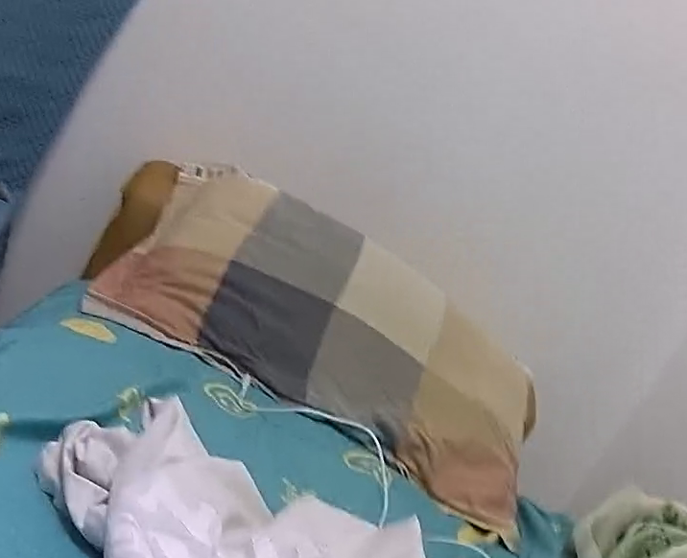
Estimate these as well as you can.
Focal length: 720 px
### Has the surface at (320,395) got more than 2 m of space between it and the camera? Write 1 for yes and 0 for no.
0

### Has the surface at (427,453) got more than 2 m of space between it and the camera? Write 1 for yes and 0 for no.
0

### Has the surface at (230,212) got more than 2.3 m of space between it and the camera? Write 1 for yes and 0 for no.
0

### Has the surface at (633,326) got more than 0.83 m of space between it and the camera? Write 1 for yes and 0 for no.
1

